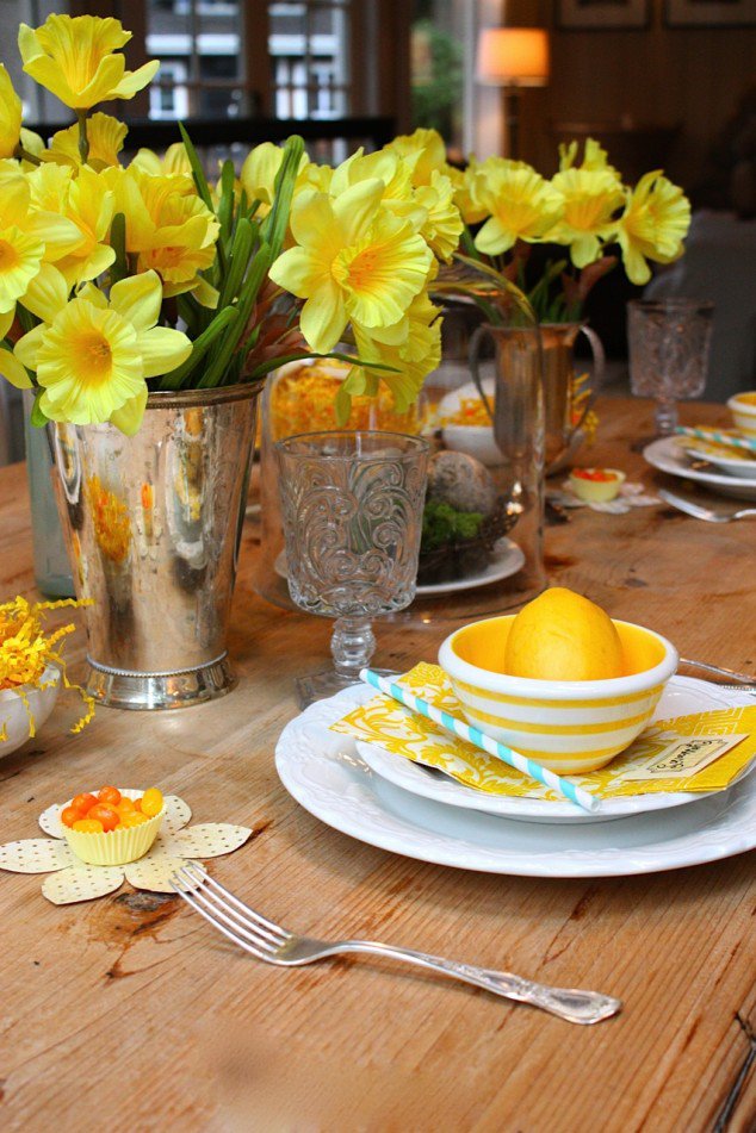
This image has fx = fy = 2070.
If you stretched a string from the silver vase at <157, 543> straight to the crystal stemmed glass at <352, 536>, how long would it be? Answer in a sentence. It's about 10.2 cm.
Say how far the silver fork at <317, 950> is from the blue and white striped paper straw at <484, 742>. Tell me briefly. Straight line: 13.1 cm.
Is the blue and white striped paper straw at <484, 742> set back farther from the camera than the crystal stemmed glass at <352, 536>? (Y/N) N.
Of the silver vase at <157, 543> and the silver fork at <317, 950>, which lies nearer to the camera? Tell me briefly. Should be the silver fork.
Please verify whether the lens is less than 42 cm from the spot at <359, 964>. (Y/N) N.
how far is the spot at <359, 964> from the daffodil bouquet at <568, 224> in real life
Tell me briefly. Close to 83.3 cm.
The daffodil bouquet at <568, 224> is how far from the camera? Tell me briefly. About 156.7 cm.
